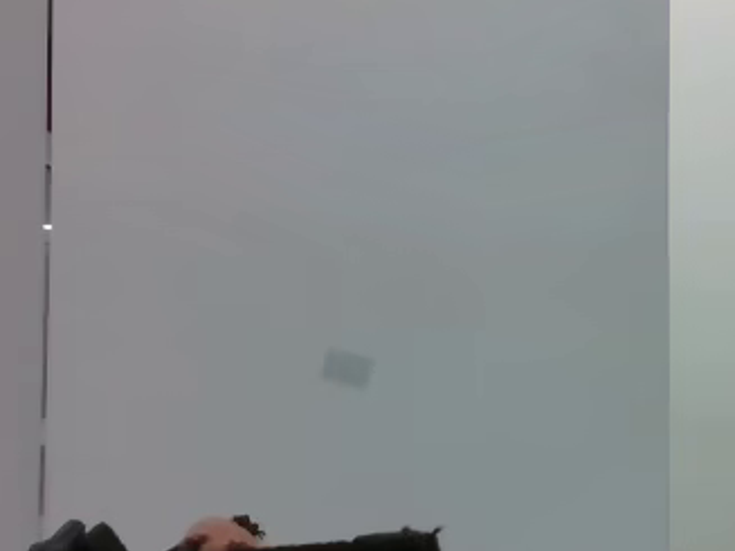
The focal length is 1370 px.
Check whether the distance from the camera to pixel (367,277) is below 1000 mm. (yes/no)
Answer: yes
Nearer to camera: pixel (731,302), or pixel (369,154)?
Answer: Should be pixel (369,154).
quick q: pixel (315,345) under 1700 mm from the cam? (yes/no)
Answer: yes
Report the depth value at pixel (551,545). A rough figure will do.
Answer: Roughly 805 mm.
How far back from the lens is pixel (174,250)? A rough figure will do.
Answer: It's about 860 mm away.
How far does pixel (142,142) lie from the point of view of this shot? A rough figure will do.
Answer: Around 867 mm.
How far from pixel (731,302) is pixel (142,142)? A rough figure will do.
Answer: Close to 1141 mm.
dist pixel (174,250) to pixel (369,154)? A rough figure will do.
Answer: They're about 135 mm apart.
